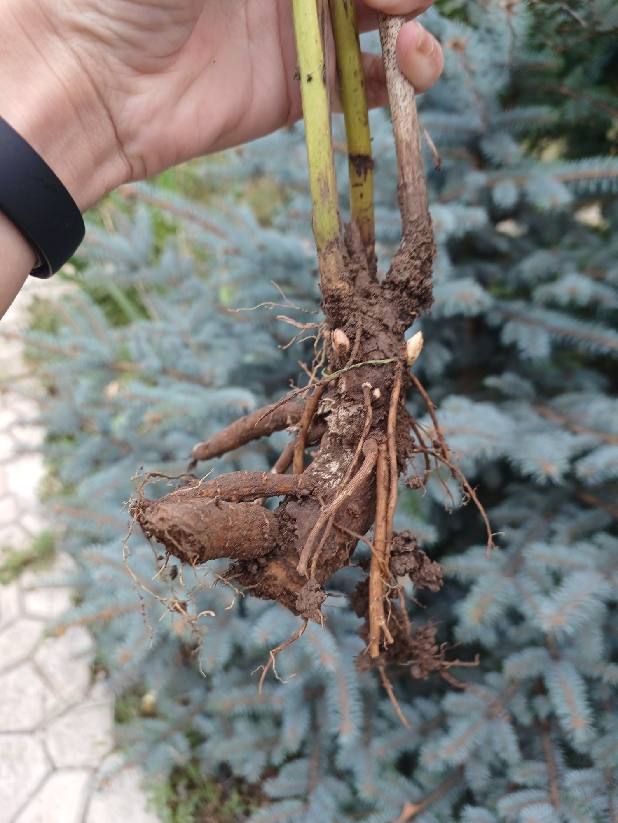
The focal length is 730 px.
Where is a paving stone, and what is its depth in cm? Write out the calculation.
Position in the image: (66, 662)
Edges: (66, 629), (71, 703)
Apparent size = sqrt((71 - 66)^2 + (703 - 629)^2) = 74 px
Real size ≈ 17.0 cm
Distance = focal length * real size / apparent size = 730 * 17.0 / 74 = 167.7 cm
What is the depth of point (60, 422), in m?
1.472
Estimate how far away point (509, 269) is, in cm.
130.0
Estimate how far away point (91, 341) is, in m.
1.395
